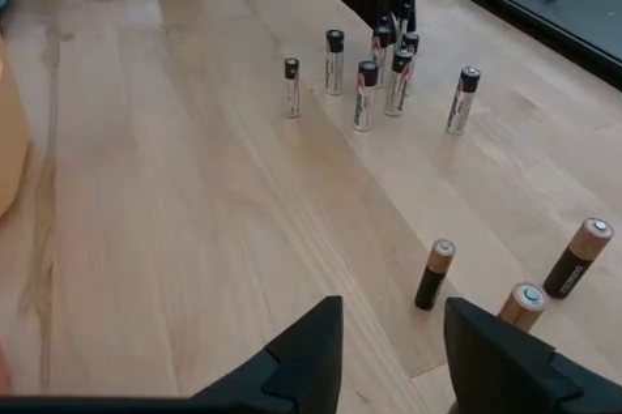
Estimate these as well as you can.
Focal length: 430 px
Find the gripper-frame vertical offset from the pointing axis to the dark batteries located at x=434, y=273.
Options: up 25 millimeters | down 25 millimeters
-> down 25 millimeters
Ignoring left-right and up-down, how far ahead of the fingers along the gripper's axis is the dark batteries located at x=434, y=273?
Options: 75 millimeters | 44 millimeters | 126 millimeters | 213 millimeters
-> 75 millimeters
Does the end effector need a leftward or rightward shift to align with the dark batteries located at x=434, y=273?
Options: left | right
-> right
